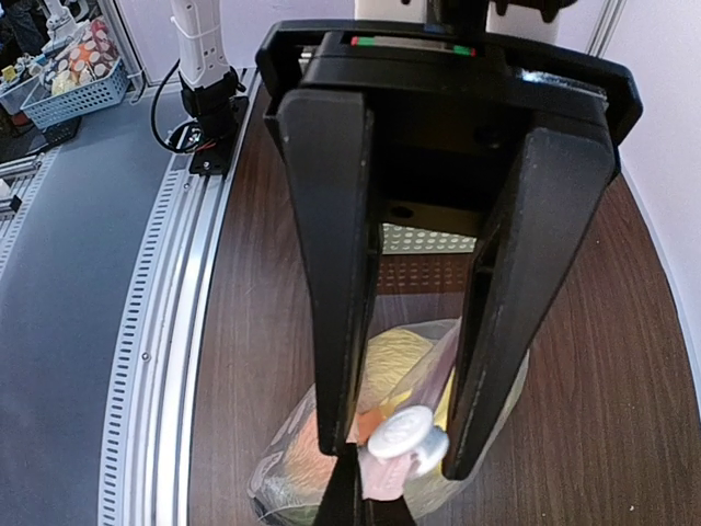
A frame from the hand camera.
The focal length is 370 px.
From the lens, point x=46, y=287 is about 45.6 cm away.
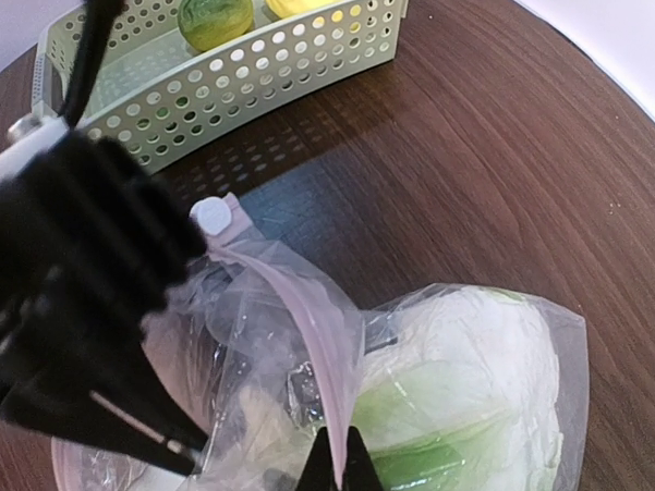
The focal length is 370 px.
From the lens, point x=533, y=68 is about 28.8 cm away.
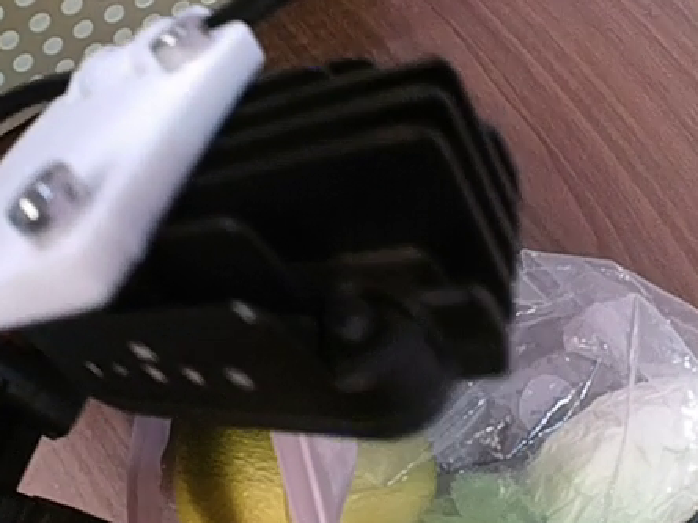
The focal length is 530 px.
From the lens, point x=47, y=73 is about 19.9 cm away.
